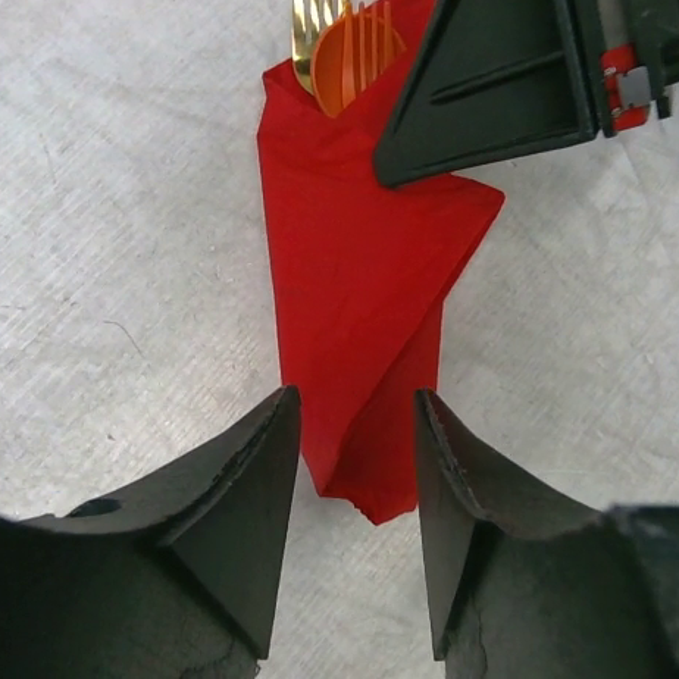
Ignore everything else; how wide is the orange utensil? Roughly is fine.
0.03 m

